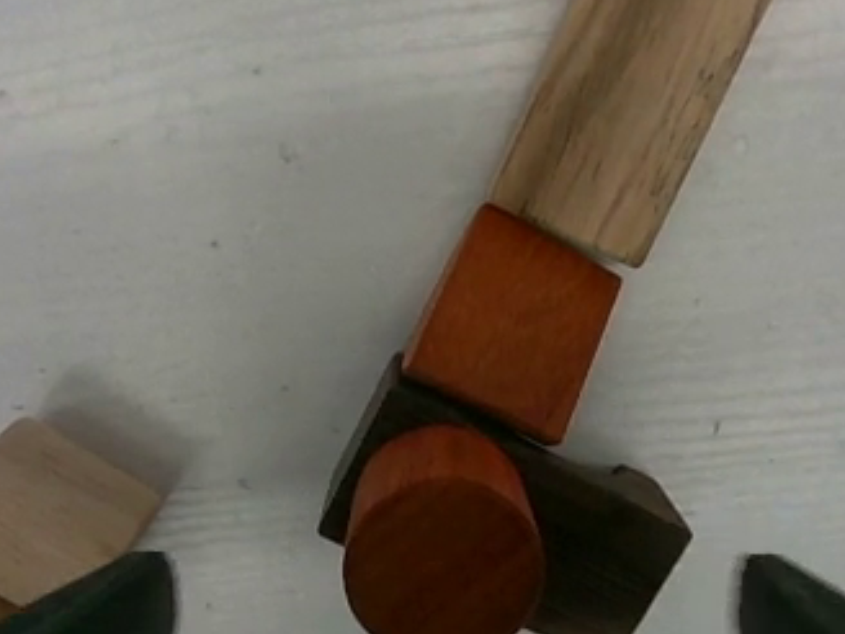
For moving the wood block tower to the orange cube @ [513, 323], state the direction in the image: up or down. Answer in JSON.

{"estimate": "up"}

Direction check: does moving the dark brown block @ [609, 560] to the wood block tower mean going left or right in the image? Answer in JSON.

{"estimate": "left"}

In the photo, is the tan bar further right or further left than the orange cube @ [513, 323]? Answer in JSON.

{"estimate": "right"}

In image coordinates, must the tan bar move up or down to reach the wood block tower? Answer in JSON.

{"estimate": "down"}

which way does the dark brown block @ [609, 560] move in the image to get to the orange cube @ [513, 323], up or down? Answer in JSON.

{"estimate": "up"}

